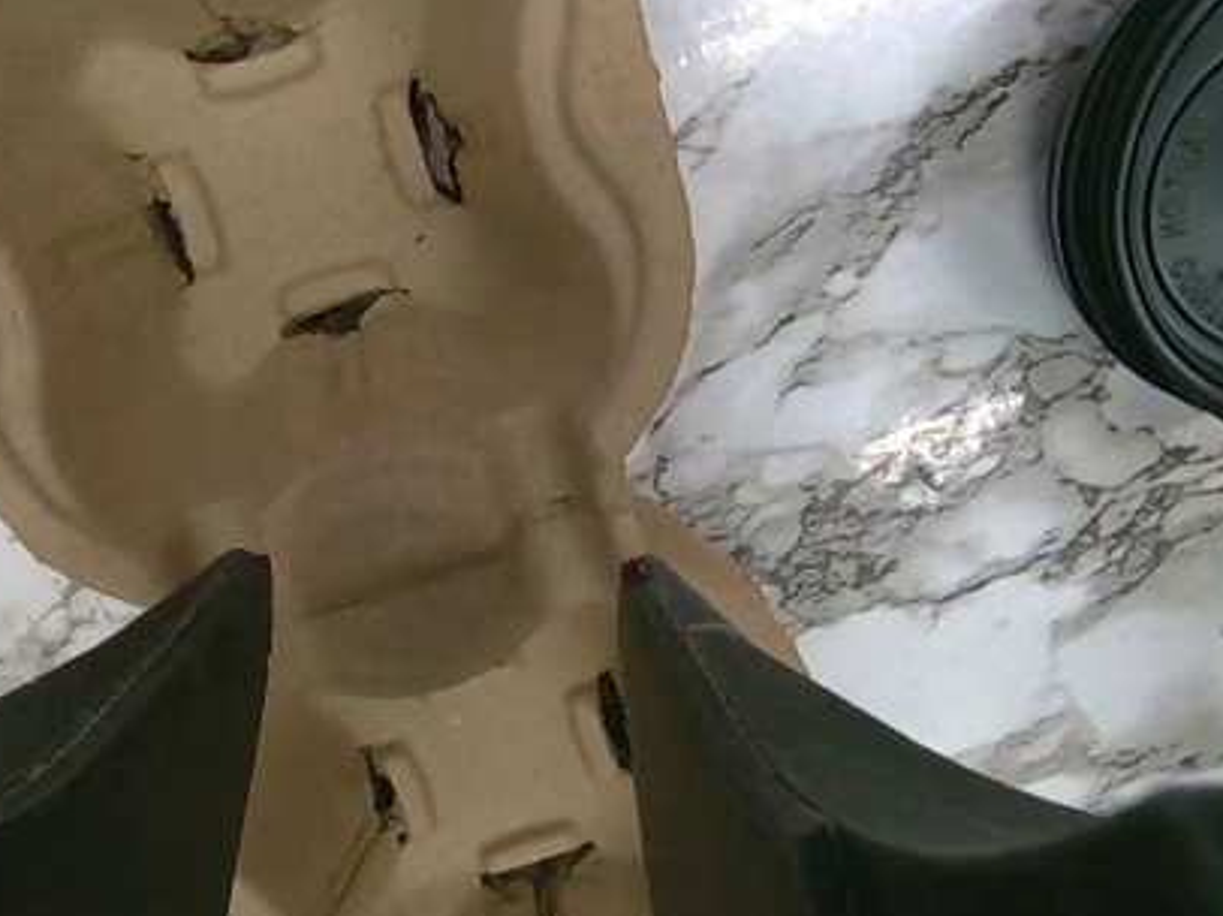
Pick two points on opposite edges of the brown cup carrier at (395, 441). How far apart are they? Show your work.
True size ≈ 9.1 cm
Edges: (20, 536), (671, 373)
Size in the image = √((671 − 20)² + (536 − 373)²) = 671 px
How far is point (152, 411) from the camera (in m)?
0.173
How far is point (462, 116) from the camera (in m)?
0.179
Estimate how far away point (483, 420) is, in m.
0.169
